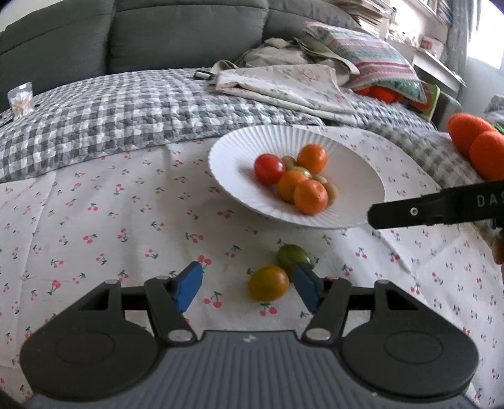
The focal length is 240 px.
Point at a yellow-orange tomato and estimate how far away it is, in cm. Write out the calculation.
Location: (268, 282)
Endpoints: (263, 266), (274, 300)
Size in the image = sqrt((274 - 263)^2 + (300 - 266)^2) = 36 px
Physical size ≈ 2.8 cm
Depth = focal length * physical size / size in the image = 240 * 2.8 / 36 = 18.7 cm
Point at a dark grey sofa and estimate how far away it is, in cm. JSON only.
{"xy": [158, 32], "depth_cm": 58.4}
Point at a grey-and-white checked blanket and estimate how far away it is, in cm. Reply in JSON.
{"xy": [110, 112], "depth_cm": 30.9}
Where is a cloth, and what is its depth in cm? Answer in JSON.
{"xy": [94, 221], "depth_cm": 21.9}
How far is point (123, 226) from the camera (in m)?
0.218
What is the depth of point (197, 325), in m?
0.157
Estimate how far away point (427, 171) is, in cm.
33.8
